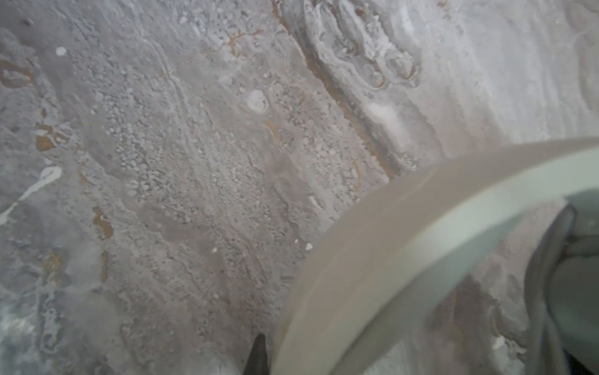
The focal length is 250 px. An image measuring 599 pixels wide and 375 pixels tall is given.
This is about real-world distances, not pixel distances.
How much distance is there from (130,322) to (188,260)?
0.03m

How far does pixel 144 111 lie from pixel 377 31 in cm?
13.6

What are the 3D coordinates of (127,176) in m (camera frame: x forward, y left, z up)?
(0.095, 0.069, 0.004)

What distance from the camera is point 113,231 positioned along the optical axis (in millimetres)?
91

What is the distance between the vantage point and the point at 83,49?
93 millimetres

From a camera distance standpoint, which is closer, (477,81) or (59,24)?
(59,24)

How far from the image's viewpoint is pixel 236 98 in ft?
0.39

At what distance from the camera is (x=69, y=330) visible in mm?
81

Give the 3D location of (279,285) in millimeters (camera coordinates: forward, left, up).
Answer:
(117, 10, -44)

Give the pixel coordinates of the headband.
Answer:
(372, 267)

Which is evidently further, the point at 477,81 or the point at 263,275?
the point at 477,81

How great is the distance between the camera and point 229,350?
0.10 metres

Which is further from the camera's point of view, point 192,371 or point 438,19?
point 438,19

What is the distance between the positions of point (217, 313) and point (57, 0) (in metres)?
0.13

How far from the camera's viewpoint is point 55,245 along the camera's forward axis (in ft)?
0.27

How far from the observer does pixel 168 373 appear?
0.305ft

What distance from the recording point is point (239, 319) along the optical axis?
0.351 ft

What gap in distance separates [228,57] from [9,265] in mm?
113
